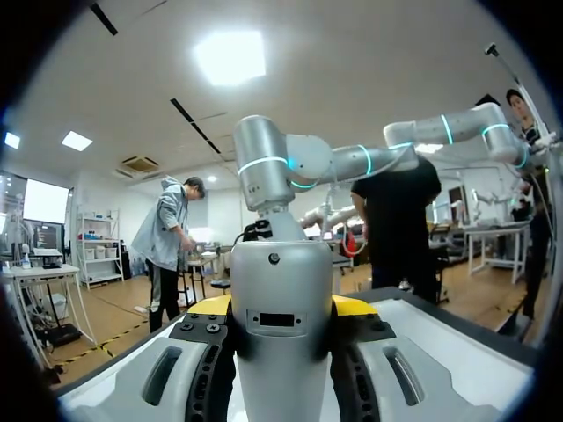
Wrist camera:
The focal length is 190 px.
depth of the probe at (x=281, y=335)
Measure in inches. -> 2.7 inches.
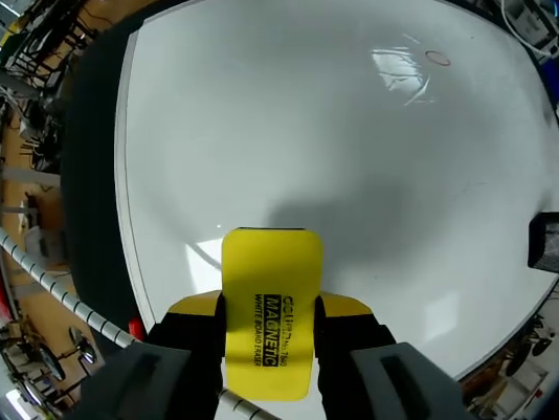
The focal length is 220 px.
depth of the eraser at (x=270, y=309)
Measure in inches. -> 3.6 inches.
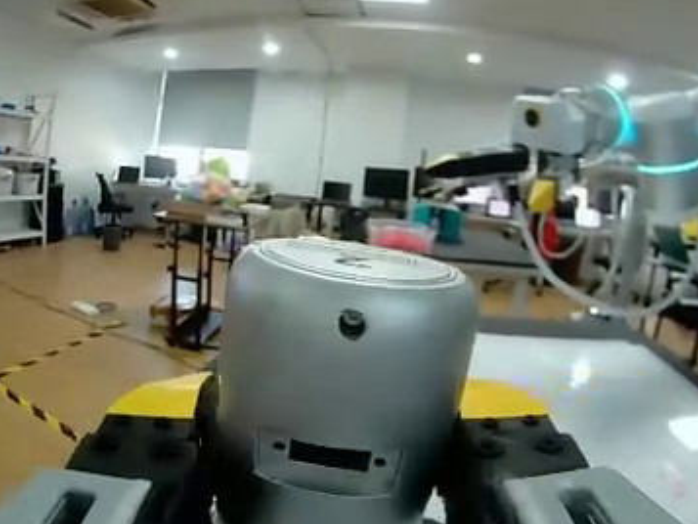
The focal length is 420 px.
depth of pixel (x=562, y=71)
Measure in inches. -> 155.4 inches.
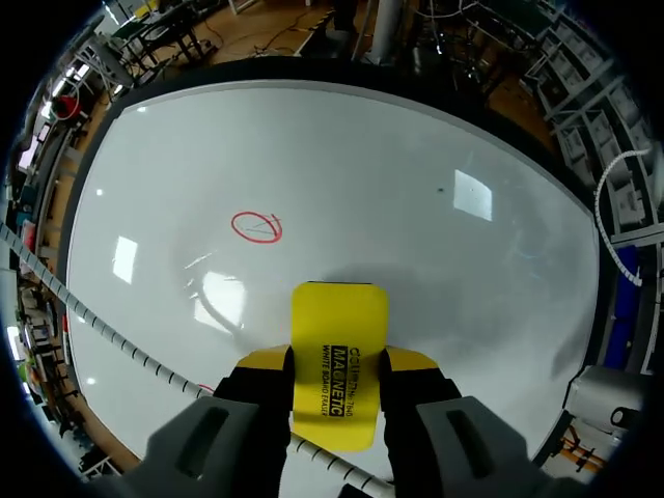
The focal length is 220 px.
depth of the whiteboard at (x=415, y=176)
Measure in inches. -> 6.3 inches.
